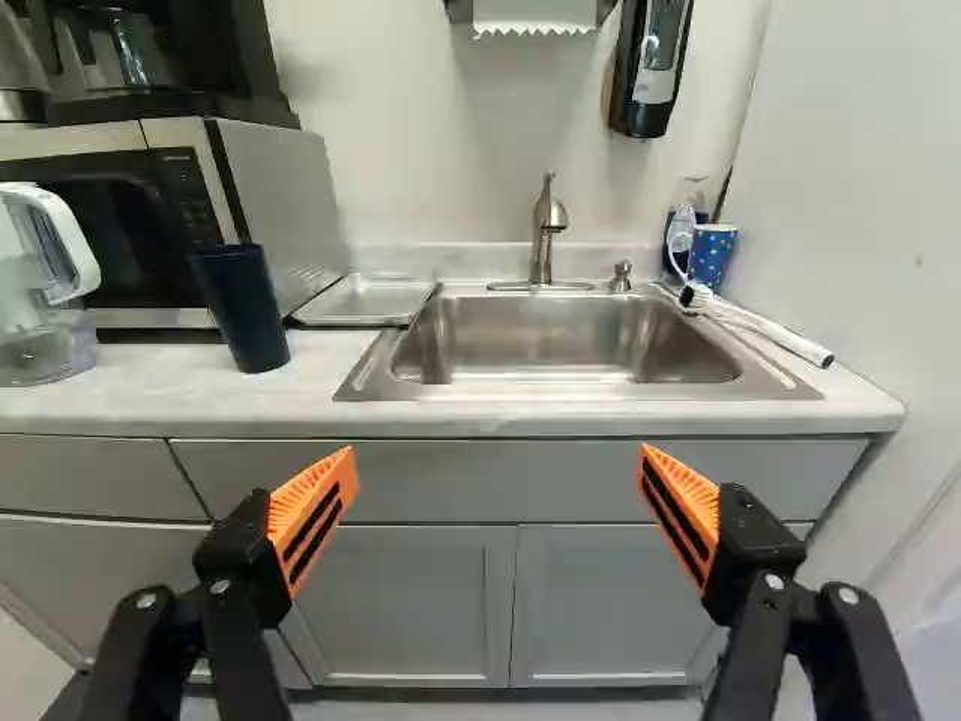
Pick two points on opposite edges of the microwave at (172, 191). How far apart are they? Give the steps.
Real size: about 28.6 cm
Edge pixels: (169, 119), (178, 326)
Apparent size = sqrt((178 - 169)^2 + (326 - 119)^2) = 207 px
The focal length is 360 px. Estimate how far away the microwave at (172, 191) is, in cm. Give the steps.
Depth = focal length * real size / apparent size = 360 * 28.6 / 207 = 49.7 cm
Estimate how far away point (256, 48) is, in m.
0.517
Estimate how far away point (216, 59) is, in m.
0.492
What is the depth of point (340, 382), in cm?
47.4
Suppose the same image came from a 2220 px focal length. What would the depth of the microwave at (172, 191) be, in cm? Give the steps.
Depth = focal length * real size / apparent size = 2220 * 28.6 / 207 = 306.7 cm
